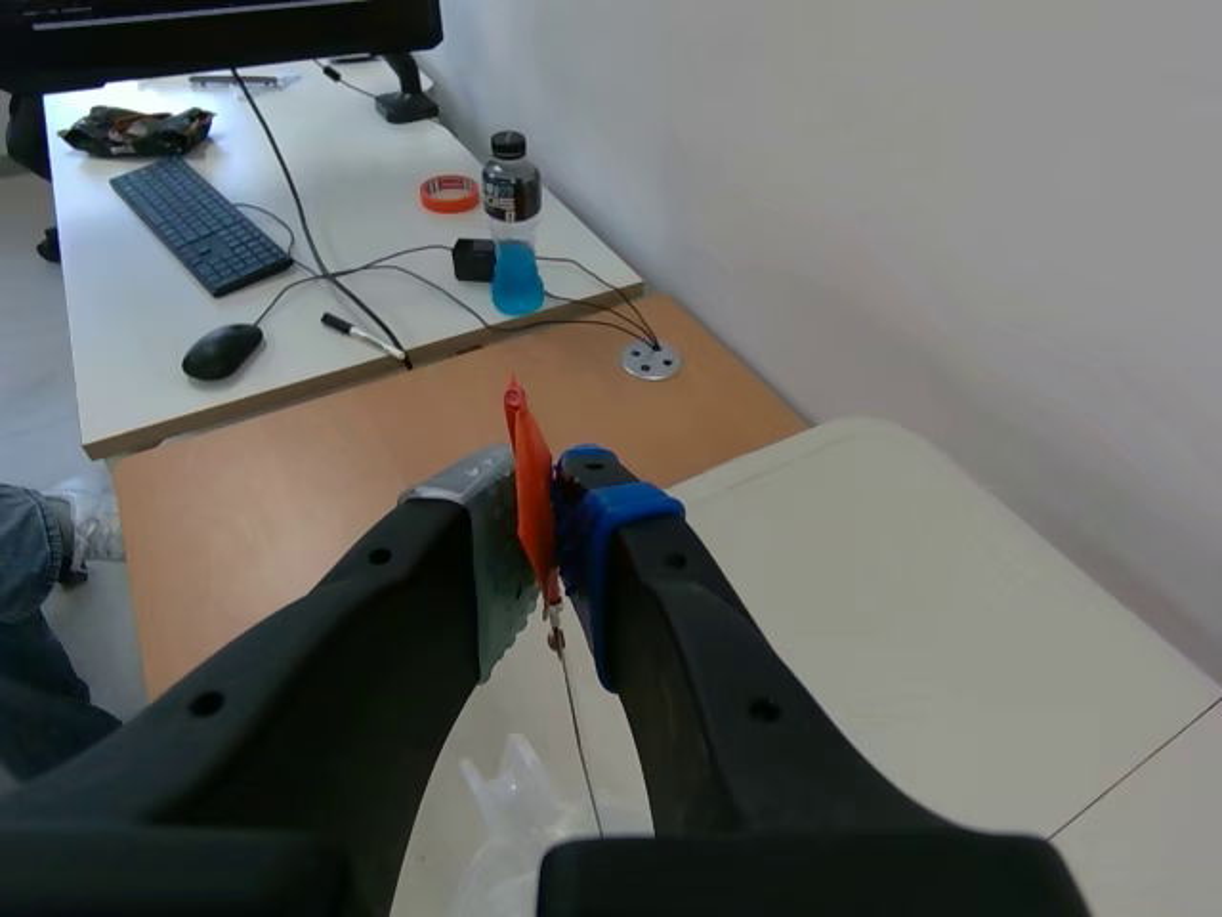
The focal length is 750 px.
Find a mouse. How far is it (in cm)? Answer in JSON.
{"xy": [218, 354], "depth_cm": 85.7}
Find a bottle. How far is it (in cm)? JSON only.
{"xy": [510, 176], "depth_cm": 84.4}
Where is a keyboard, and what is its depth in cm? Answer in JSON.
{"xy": [197, 224], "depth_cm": 106.3}
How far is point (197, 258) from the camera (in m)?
1.00
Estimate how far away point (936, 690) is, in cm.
40.9
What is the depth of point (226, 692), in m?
0.07
